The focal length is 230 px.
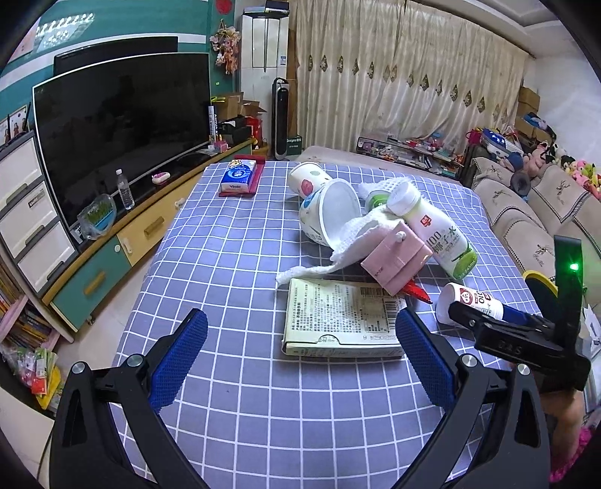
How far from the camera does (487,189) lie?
56.75 inches

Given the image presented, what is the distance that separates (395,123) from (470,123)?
101.2 centimetres

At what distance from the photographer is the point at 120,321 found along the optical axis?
92.6 centimetres

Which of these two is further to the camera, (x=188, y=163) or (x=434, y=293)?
(x=188, y=163)

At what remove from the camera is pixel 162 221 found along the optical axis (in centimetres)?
124.8

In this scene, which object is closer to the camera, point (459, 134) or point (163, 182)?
point (163, 182)

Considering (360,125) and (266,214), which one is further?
(360,125)

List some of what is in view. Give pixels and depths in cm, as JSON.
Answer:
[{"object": "flat pale green box", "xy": [338, 320], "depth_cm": 19.6}, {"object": "paper cup", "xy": [306, 177], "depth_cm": 35.7}, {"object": "tissue pack", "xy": [239, 177], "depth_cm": 40.4}, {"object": "white cup", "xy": [331, 218], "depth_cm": 29.7}]

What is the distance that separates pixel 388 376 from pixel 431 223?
0.173 metres

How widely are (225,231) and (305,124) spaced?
2768mm

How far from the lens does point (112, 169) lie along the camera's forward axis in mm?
1003

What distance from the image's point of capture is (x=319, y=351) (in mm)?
183

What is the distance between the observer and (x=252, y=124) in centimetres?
204.8

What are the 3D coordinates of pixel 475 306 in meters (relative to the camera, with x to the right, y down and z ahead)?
(0.191, 0.063, 0.191)

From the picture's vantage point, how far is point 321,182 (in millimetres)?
346

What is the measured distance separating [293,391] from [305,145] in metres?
2.979

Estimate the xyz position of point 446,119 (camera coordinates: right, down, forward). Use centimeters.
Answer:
(176.3, -154.7, 202.9)

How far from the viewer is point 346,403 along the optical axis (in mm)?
165
